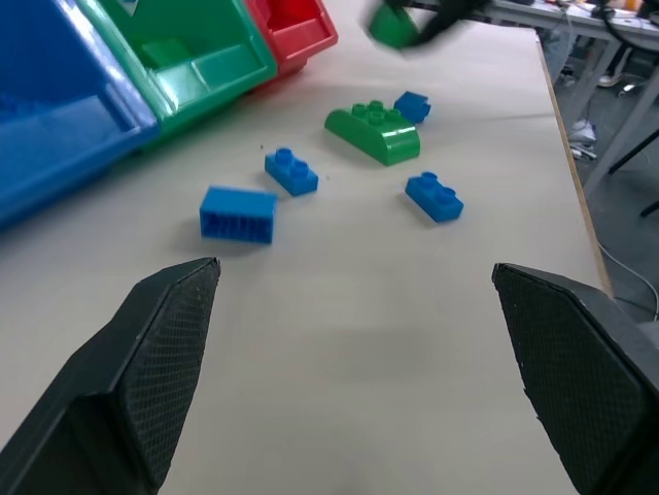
Compared with the green block at pixel (376, 129), is the small blue block at pixel (289, 170) the object that calls for a narrower grip from the robot hand? Answer in JSON.

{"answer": "yes"}

With a dark bar growing down from the image's top, would the green block at pixel (376, 129) stay uncovered longer than the small blue studded plastic brick at pixel (232, 213)? Answer in JSON.

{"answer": "no"}

Which would you need a smaller bag to carry, the small blue block at pixel (289, 170) or the green block at pixel (376, 129)? Answer in JSON.

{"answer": "the small blue block"}

Which sits closer to the frame's right border: the green block at pixel (376, 129) or the small blue studded plastic brick at pixel (232, 213)? Answer in JSON.

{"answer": "the green block"}

